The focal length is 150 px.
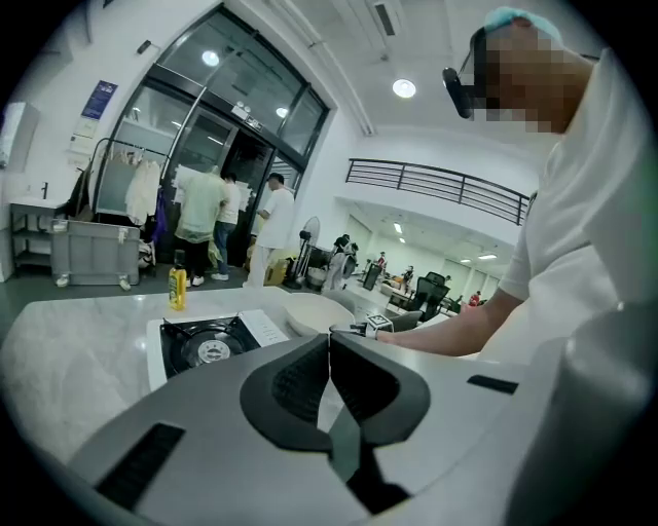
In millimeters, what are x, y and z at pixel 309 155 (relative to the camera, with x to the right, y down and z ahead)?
(-409, -2524, 3304)

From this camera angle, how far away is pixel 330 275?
3.180m

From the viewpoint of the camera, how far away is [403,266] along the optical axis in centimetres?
551.2

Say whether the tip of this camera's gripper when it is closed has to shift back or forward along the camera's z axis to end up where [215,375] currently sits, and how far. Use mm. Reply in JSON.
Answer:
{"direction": "back", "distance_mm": 60}

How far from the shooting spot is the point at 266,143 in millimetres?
2414

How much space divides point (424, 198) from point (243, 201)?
12.435ft

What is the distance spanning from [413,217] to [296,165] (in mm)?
3041

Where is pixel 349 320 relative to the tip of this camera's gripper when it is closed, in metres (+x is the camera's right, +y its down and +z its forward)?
(0.086, 0.203, 0.528)

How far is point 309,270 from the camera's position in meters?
3.181

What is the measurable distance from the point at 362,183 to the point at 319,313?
409.1cm

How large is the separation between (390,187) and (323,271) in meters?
2.652

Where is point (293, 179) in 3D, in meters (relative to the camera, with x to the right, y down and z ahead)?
(-0.785, -1.910, 3.357)

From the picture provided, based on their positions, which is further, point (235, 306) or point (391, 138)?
point (391, 138)

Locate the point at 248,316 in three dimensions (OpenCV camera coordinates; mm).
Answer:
(-231, 166, 412)

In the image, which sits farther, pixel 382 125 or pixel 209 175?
pixel 382 125

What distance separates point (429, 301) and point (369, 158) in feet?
13.001

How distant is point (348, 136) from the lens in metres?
3.686

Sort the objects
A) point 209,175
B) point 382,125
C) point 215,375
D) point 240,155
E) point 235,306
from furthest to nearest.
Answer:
point 382,125, point 240,155, point 209,175, point 235,306, point 215,375

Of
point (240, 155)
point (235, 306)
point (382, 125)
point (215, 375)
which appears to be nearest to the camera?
point (215, 375)

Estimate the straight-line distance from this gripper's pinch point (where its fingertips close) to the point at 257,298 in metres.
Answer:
0.671

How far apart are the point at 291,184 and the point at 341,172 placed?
5.203 ft

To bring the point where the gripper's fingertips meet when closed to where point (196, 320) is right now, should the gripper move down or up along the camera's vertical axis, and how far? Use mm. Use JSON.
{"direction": "down", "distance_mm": 98}

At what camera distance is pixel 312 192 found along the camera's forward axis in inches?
134.07

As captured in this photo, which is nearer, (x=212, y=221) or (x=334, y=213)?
(x=212, y=221)

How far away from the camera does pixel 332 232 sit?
455.6 centimetres

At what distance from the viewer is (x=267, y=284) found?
275.0 cm

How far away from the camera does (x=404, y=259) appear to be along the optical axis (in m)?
5.518
